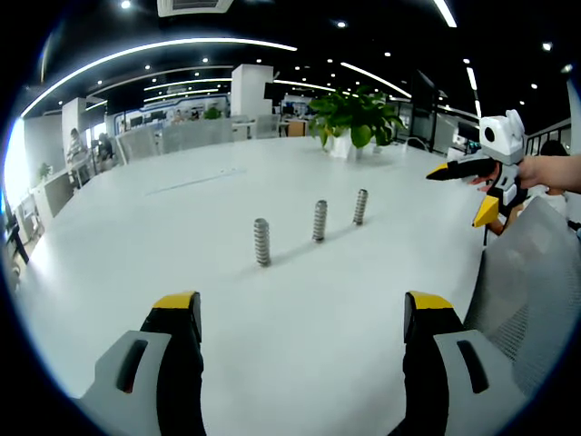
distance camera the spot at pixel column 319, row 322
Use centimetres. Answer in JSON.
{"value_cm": 15.4}
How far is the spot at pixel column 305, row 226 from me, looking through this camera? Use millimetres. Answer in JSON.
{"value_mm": 295}
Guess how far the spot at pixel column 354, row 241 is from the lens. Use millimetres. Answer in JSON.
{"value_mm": 266}
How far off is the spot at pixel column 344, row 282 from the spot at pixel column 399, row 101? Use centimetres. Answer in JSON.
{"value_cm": 676.1}
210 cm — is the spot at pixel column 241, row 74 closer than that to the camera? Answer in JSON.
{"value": false}
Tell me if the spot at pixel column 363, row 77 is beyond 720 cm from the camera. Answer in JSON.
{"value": false}
